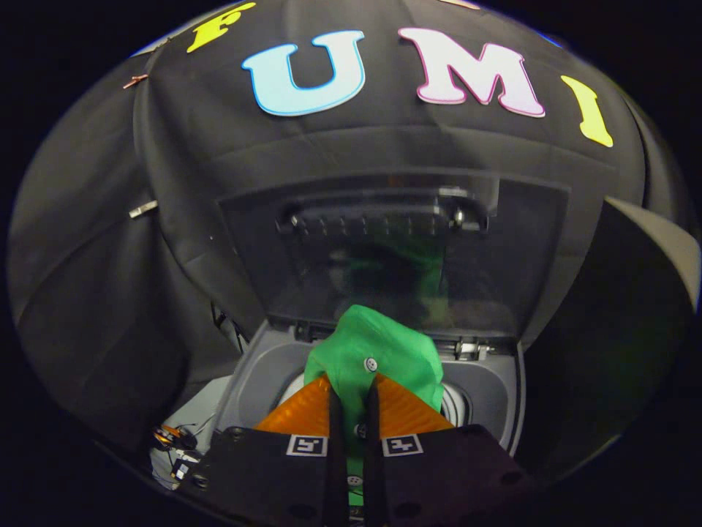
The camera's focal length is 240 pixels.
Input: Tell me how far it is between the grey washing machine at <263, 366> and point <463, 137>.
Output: 66.5 cm.
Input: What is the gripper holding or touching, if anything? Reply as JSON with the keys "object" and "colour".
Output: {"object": "cloth", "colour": "green"}
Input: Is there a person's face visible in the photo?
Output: No, there isn't.
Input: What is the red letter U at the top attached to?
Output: The letter U is actually light blue, and it is on a black fabric backdrop.
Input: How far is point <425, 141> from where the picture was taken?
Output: 47.9 cm.
